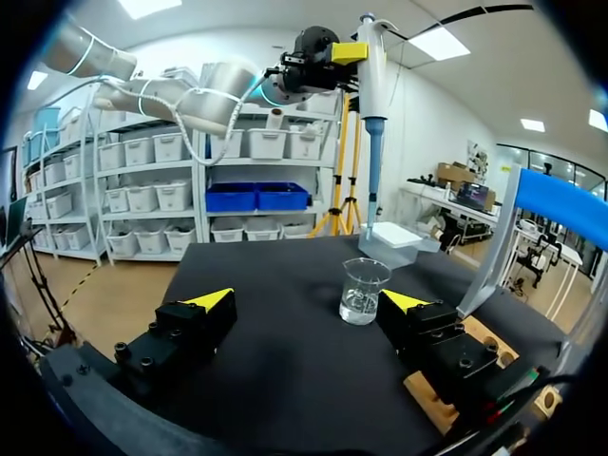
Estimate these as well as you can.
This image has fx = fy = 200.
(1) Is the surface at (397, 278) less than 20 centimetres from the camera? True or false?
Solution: false
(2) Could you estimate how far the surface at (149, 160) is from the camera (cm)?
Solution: 128.7 centimetres
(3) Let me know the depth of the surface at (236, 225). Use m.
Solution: 1.839 metres
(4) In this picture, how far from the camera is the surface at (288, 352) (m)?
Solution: 0.206 metres
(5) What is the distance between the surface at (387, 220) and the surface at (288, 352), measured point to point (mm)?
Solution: 2741 millimetres
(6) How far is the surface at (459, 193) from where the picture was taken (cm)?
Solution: 170.4 centimetres
